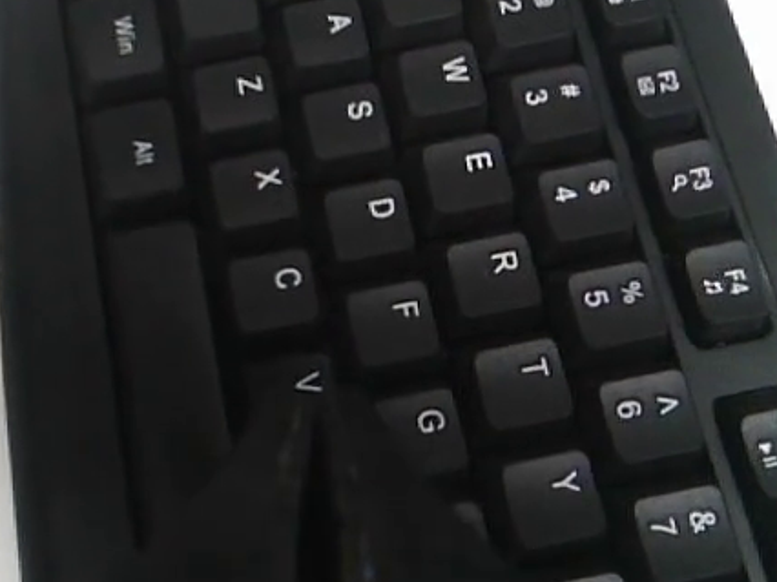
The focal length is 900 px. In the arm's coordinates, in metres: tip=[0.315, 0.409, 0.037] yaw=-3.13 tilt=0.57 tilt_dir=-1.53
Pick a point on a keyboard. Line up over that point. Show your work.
Keyboard: pixel (404, 123)
Where the gripper would land: (312, 492)
Offset right in the image ≈ 0.016 m
Offset up in the image ≈ 0.066 m
Image right, in the arm's axes = (cos(yaw), sin(yaw)) = (cos(-3.13), sin(-3.13)) = (-1.000, -0.012)
Image up, in the arm's axes = (-sin(yaw), cos(yaw)) = (0.012, -1.000)
Move = offset right · image right + offset up · image up = 0.016 · (-1.000, -0.012) + 0.066 · (0.012, -1.000) = (-0.015, -0.066) m
Target = tip + move = (0.315, 0.409) + (-0.015, -0.066) = (0.300, 0.343) m
Distance to move = √((-0.015)² + (-0.066)²) = 0.068 m
Lined up before moving (within 0.02 m)? 0.068 ≥ 0.02, so no
